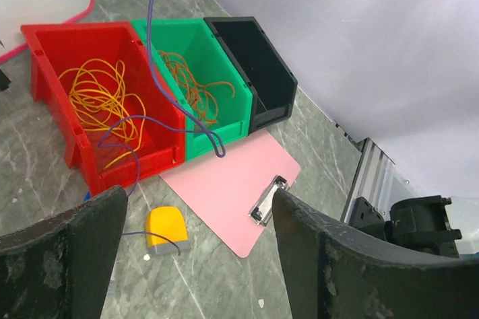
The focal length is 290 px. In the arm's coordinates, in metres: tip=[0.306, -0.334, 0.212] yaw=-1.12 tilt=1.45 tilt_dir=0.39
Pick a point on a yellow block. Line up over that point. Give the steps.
Yellow block: at (166, 227)
Where the gripper would land: (113, 263)
Error right in the image: about 0.047 m
Error up in the image: about 0.040 m
Image right, in the arm's axes = (cos(yaw), sin(yaw)) = (cos(-1.12), sin(-1.12)) = (0.436, -0.900)
Image up, in the arm's axes = (-sin(yaw), cos(yaw)) = (0.900, 0.436)
Move = error right * image right + error up * image up = 0.047 * (0.436, -0.900) + 0.040 * (0.900, 0.436) = (0.056, -0.025) m
New position = tip + move = (0.306, -0.334) + (0.056, -0.025) = (0.362, -0.359) m
Length of the move = sqrt(0.056^2 + (-0.025)^2) = 0.061 m
Lined up before moving (within 0.02 m)? 0.061 >= 0.02, so no
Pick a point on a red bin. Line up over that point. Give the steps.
Red bin: at (53, 77)
Where the gripper would land: (113, 263)
Error right in the image: about -0.100 m
Error up in the image: about 0.143 m
Image right, in the arm's axes = (cos(yaw), sin(yaw)) = (cos(-1.12), sin(-1.12)) = (0.436, -0.900)
Image up, in the arm's axes = (-sin(yaw), cos(yaw)) = (0.900, 0.436)
Move = error right * image right + error up * image up = -0.100 * (0.436, -0.900) + 0.143 * (0.900, 0.436) = (0.085, 0.152) m
New position = tip + move = (0.306, -0.334) + (0.085, 0.152) = (0.391, -0.182) m
Length of the move = sqrt(0.085^2 + 0.152^2) = 0.174 m
Lined up before moving (within 0.02 m)? 0.174 >= 0.02, so no
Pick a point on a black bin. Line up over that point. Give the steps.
Black bin: at (255, 60)
Where the gripper would land: (113, 263)
Error right in the image: about 0.172 m
Error up in the image: about 0.355 m
Image right, in the arm's axes = (cos(yaw), sin(yaw)) = (cos(-1.12), sin(-1.12)) = (0.436, -0.900)
Image up, in the arm's axes = (-sin(yaw), cos(yaw)) = (0.900, 0.436)
Move = error right * image right + error up * image up = 0.172 * (0.436, -0.900) + 0.355 * (0.900, 0.436) = (0.394, 0.000) m
New position = tip + move = (0.306, -0.334) + (0.394, 0.000) = (0.700, -0.334) m
Length of the move = sqrt(0.394^2 + 0.000^2) = 0.394 m
Lined up before moving (within 0.02 m)? 0.394 >= 0.02, so no
